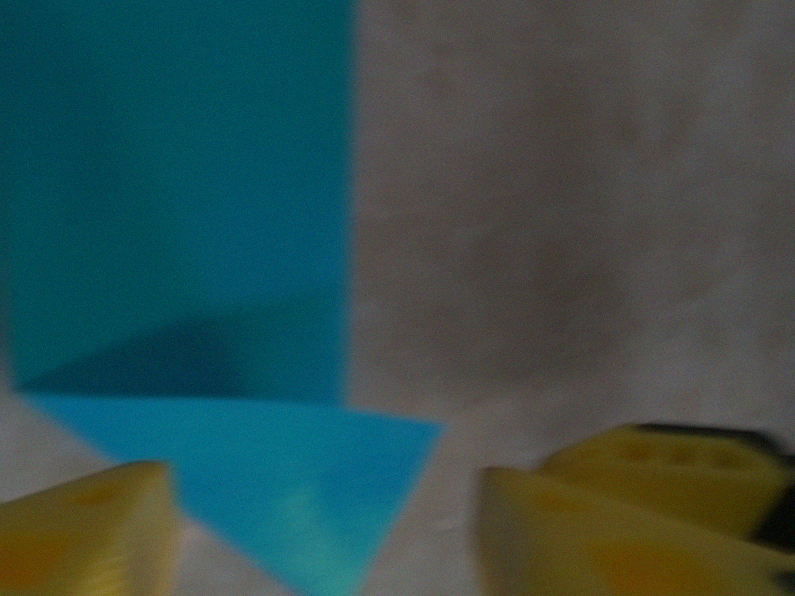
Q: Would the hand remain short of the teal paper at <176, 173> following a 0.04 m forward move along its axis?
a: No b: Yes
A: b: Yes
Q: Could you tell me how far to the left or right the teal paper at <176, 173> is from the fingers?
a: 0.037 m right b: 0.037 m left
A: b: 0.037 m left
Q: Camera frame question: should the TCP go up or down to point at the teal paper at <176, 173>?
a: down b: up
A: b: up
